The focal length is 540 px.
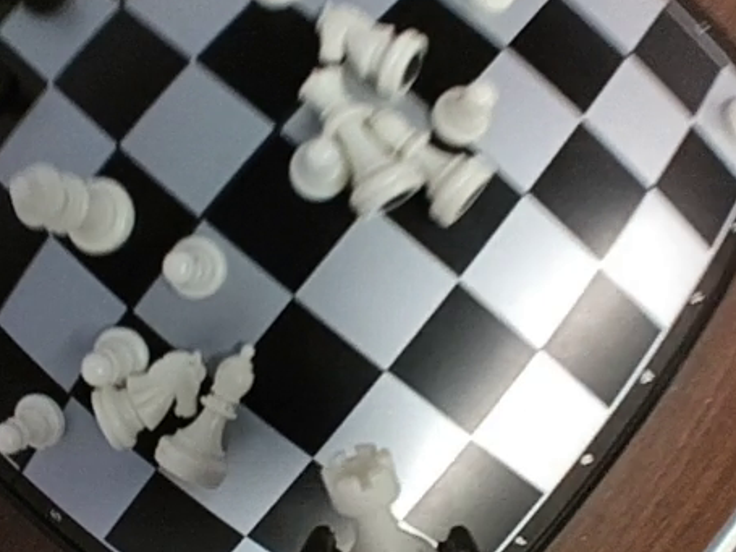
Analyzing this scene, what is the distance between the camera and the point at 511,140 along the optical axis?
5.84 inches

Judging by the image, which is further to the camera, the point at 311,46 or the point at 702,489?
the point at 702,489

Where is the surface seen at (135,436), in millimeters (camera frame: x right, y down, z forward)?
(-60, 41, 128)

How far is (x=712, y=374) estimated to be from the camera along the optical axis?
174 mm

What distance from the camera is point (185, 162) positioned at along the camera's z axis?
0.457 feet

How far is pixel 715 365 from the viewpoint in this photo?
0.570 feet

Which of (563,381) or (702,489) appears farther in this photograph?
(702,489)

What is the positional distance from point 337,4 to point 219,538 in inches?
6.16

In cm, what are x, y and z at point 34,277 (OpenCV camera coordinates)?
(-9.5, 0.1, 13.5)

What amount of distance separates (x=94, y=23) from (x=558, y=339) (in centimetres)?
16.5

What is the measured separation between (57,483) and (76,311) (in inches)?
2.06

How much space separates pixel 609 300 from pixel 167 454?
0.425ft

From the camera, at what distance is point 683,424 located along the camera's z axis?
0.172 metres

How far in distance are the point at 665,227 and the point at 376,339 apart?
0.097 metres

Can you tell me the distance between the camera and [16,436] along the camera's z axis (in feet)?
0.381

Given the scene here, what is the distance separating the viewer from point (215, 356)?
0.140 m

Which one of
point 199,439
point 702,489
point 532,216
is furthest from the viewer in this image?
point 702,489

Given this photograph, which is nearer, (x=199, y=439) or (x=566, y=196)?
(x=199, y=439)

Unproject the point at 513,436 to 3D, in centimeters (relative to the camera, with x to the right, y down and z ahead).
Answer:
(4.2, 4.6, 14.8)

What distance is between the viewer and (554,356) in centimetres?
15.0

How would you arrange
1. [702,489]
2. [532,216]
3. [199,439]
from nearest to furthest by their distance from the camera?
[199,439] → [532,216] → [702,489]

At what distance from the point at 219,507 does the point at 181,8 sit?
14.2 cm

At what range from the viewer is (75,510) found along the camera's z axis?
0.447ft
